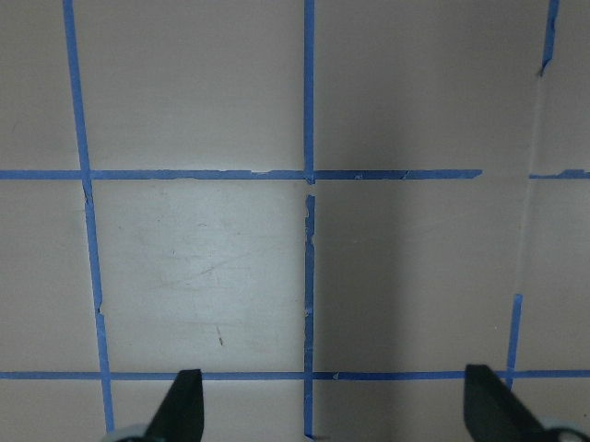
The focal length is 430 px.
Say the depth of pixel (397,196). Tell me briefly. Maybe 46.8 centimetres.
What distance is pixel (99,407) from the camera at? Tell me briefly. 51.8 centimetres from the camera.
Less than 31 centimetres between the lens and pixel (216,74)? No.
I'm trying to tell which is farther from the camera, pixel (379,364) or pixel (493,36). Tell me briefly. Pixel (379,364), I'd say.
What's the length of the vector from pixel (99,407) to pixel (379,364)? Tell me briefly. 34.3 centimetres or so.
